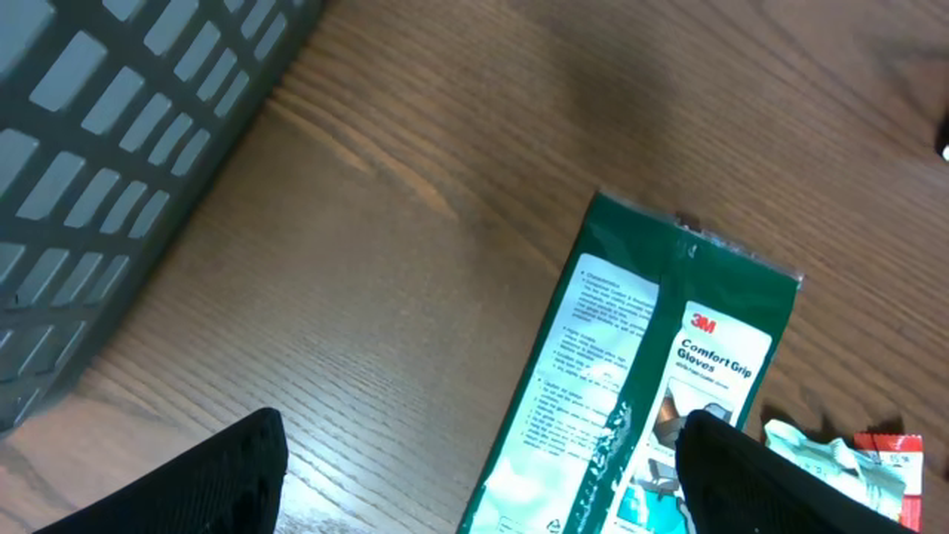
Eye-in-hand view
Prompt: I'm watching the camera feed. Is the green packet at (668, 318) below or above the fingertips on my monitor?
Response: above

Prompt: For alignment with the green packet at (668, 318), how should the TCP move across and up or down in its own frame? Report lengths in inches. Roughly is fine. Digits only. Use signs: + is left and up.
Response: [-4, -3]

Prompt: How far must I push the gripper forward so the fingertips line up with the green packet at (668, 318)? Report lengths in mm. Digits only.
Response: 174

